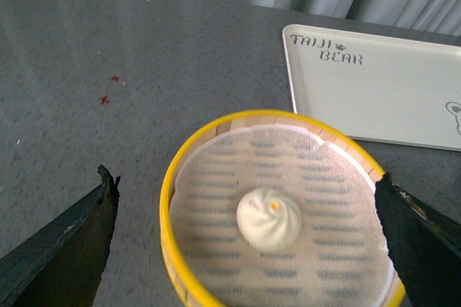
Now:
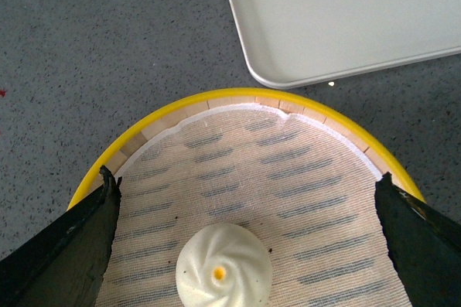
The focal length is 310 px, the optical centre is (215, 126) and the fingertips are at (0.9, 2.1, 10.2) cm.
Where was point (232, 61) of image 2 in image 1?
[283, 108]
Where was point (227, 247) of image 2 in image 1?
[280, 196]
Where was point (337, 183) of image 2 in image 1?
[346, 192]
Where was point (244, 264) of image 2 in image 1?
[289, 207]
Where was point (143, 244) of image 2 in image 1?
[212, 192]
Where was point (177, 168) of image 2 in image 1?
[242, 155]
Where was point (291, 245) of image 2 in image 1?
[312, 219]
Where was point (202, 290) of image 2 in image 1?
[261, 213]
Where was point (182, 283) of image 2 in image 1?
[246, 210]
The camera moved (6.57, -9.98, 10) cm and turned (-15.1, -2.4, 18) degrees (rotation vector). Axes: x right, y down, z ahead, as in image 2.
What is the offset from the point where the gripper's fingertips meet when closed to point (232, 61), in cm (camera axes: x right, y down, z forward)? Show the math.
Same point in image 1: (283, 108)
Lens distortion: small
Corrected for the turn = (283, 108) rotated by (15.1, 2.4, -18) degrees = (278, -1)
Shift in y = -1 - 61 = -62 px
Pixels from centre = -1 - 126 = -127 px
Depth = (focal length * move down - pixels from centre * move ahead) / shift = (310 * (-9.98) - (-127) * 10) / (-62) = (-3093.8 - (-1270)) / (-62) = -1823.8 / (-62) = 29.4 cm
Right of the camera = (x - centre x) * depth / focal length = (232 - 215) * 29.4 / 310 = 1.6 cm
Down from the camera = (y - centre y) * depth / focal length = (61 - 126) * 29.4 / 310 = -6.2 cm
From the fingertips = (right, down, depth) - fingertips = (1.6, -6.2, 29.4) - (0.9, 2.1, 10.2) = (0.7, -8.3, 19.2) cm
If I closed now, would that point be between the fingertips? no
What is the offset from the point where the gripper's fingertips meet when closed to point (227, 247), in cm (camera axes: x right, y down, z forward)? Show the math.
Same point in image 1: (280, 196)
Lens distortion: small
Corrected for the turn = (280, 196) rotated by (15.1, 2.4, -18) degrees = (298, 89)
Shift in y = 89 - 247 = -158 px
Pixels from centre = 89 - 126 = -37 px
Depth = (focal length * move down - pixels from centre * move ahead) / shift = (310 * (-9.98) - (-37) * 10) / (-158) = (-3093.8 - (-370)) / (-158) = -2723.8 / (-158) = 17.2 cm
Right of the camera = (x - centre x) * depth / focal length = (227 - 215) * 17.2 / 310 = 0.7 cm
Down from the camera = (y - centre y) * depth / focal length = (247 - 126) * 17.2 / 310 = 6.7 cm
From the fingertips = (right, down, depth) - fingertips = (0.7, 6.7, 17.2) - (0.9, 2.1, 10.2) = (-0.2, 4.6, 7.0) cm
If I closed now, would that point be between the fingertips? no
